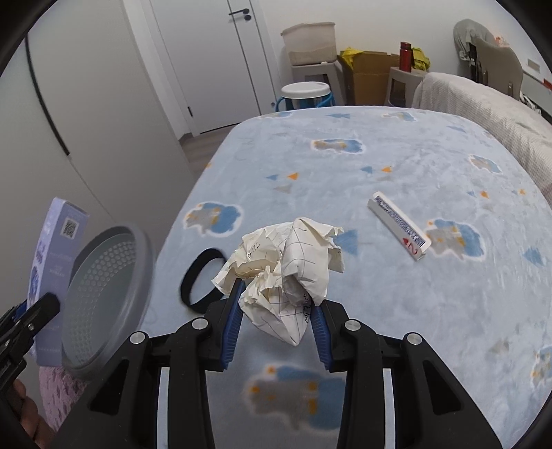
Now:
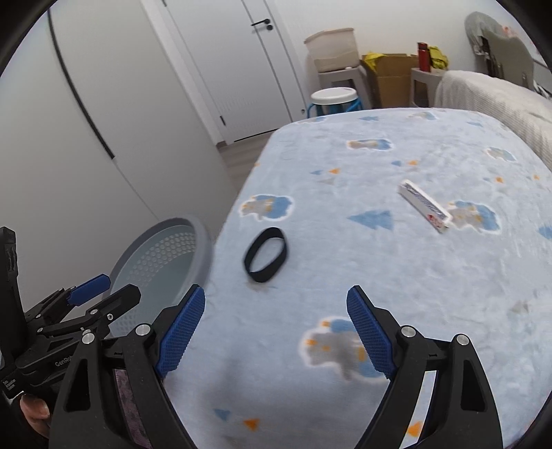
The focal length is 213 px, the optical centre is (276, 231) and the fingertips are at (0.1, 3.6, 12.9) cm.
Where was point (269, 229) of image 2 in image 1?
[209, 250]
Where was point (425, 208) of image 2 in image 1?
[399, 229]
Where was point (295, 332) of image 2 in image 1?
[237, 377]
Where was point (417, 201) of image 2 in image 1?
[389, 219]
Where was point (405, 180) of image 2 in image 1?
[376, 192]
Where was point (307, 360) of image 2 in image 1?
[252, 408]
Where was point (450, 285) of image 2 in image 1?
[423, 327]
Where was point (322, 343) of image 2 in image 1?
[268, 391]
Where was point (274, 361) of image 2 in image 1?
[216, 406]
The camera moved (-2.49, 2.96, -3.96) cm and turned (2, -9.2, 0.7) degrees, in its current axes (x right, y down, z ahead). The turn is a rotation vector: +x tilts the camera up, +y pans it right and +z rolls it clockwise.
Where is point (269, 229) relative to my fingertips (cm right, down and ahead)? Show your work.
Same point in image 1: (209, 250)
Lens distortion: small
Corrected for the turn = (209, 250) rotated by (-2, 9.2, -0.7) degrees = (245, 257)
Disparity in y = 257 - 229 = 28 px
Pixels from centre = 257 - 231 = 26 px
Depth = (focal length * move down - pixels from centre * move ahead) / disparity = (213 * 2.96 - 26 * (-3.96)) / 28 = (630.48 - (-102.96)) / 28 = 733.44 / 28 = 26.2 cm
Right of the camera = (x - centre x) * depth / focal length = (269 - 276) * 26.2 / 213 = -0.9 cm
Down from the camera = (y - centre y) * depth / focal length = (229 - 231) * 26.2 / 213 = -0.2 cm
From the fingertips = (right, down, depth) - fingertips = (-0.9, -0.2, 26.2) - (0.1, 3.6, 12.9) = (-1.0, -3.8, 13.3) cm
Between the fingers? no
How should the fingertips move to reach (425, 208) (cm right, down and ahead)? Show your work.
Same point in image 1: (399, 229)
Lens distortion: too large to triangulate
Estimated depth: about 20.4 cm
Right of the camera: about 17.5 cm
Down from the camera: about -2.7 cm
From the fingertips = (right, down, depth) - fingertips = (17.5, -2.7, 20.4) - (0.1, 3.6, 12.9) = (17.4, -6.3, 7.5) cm
Between the fingers? no
